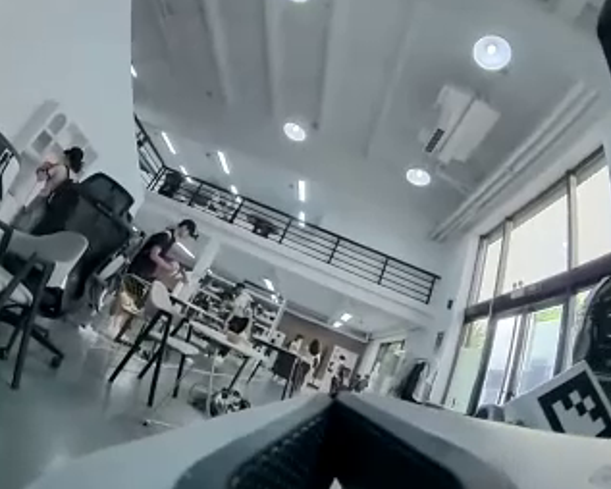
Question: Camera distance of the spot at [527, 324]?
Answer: approximately 11.0 feet

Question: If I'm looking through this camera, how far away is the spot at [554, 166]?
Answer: approximately 11.1 feet

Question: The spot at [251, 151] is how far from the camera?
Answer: approximately 23.0 feet

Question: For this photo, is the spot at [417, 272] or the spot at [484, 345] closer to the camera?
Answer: the spot at [484, 345]

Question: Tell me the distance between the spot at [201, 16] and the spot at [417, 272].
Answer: approximately 24.2 feet

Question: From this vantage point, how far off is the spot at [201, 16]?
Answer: approximately 16.5 feet

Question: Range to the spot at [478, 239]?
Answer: approximately 18.6 feet

